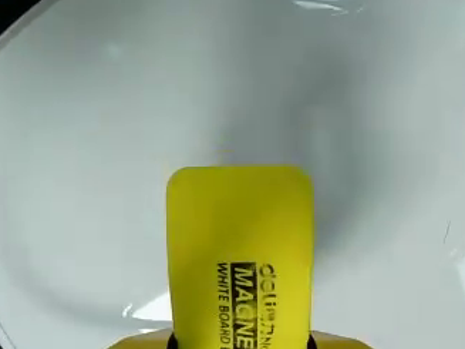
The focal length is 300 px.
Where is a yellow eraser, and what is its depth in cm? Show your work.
Position in the image: (239, 220)
Opposite edges: (172, 304), (309, 304)
Apparent size = 309 − 172 = 137 px
Real size ≈ 4.3 cm
Depth = focal length × real size ÷ apparent size = 300 × 4.3 ÷ 137 = 9.4 cm
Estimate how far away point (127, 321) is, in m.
0.172
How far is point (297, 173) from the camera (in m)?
0.092
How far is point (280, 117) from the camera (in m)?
0.168
